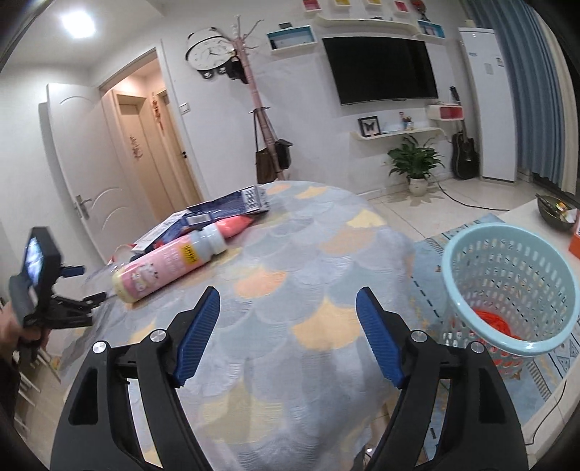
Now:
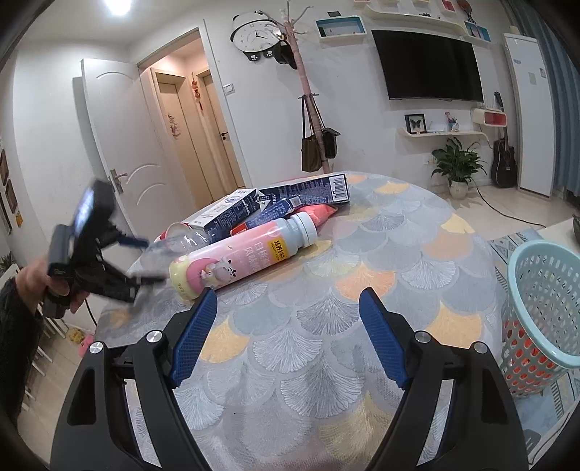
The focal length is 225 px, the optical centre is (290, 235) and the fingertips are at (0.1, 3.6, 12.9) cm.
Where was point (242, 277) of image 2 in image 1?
[167, 282]
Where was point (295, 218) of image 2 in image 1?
[205, 230]
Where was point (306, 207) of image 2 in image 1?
[222, 219]
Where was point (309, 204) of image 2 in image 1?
[227, 217]
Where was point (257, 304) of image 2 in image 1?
[175, 305]
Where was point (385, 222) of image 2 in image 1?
[292, 225]
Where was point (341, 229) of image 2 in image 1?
[253, 236]
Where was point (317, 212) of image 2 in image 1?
[230, 223]
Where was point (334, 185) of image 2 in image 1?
[246, 197]
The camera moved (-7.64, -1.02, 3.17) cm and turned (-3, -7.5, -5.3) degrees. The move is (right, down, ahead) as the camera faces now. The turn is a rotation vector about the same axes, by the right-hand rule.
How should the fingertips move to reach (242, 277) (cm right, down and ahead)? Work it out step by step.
Match in image 1: (167, 282)
Lens distortion: too large to triangulate
Depth by eye ≈ 24.1 cm
Right of the camera ≈ -5.3 cm
Down from the camera ≈ 4.6 cm
Offset = (right, down, depth) - fingertips = (-5.3, 4.6, 24.1) - (0.1, 3.6, 12.9) = (-5.4, 1.0, 11.2) cm
Between the fingers? no
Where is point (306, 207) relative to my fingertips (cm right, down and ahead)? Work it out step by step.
Match in image 1: (222, 219)
Lens distortion: small
Corrected for the turn = (222, 219) rotated by (3, 7.5, 5.3) degrees = (255, 203)
Parallax in x = 255 - 306 = -51 px
Pixels from centre = 255 - 290 = -35 px
Depth = (focal length * move right - pixels from centre * move ahead) / parallax = (225 * (-7.64) - (-35) * 3.17) / (-51) = (-1719 - (-110.95)) / (-51) = -1608.05 / (-51) = 31.5 cm
Right of the camera = (x - centre x) * depth / focal length = (306 - 290) * 31.5 / 225 = 2.2 cm
Down from the camera = (y - centre y) * depth / focal length = (207 - 235) * 31.5 / 225 = -3.9 cm
Offset = (right, down, depth) - fingertips = (2.2, -3.9, 31.5) - (0.1, 3.6, 12.9) = (2.1, -7.5, 18.6) cm
Between the fingers? no
